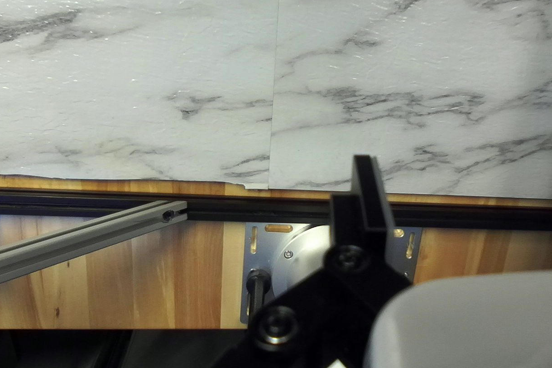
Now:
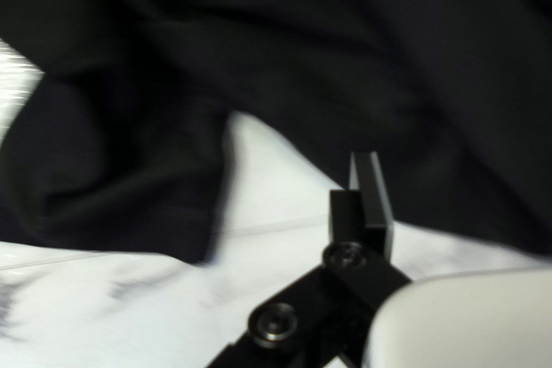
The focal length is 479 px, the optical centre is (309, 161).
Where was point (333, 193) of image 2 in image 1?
on the gripper
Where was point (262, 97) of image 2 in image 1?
out of view
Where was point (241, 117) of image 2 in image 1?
out of view
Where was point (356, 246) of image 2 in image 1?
on the gripper
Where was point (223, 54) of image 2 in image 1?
out of view
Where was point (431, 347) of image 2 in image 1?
on the gripper
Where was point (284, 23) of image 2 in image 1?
out of view
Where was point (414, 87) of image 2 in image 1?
out of view
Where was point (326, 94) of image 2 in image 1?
out of view
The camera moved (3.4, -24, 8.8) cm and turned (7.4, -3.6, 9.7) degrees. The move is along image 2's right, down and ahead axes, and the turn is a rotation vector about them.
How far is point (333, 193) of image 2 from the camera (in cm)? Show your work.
Match in image 1: it moves with the camera, so can't triangulate
Depth by eye ~ 13.5 cm
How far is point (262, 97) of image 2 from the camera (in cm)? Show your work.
Match in image 1: out of view, so can't triangulate
Depth by eye ~ 30.1 cm
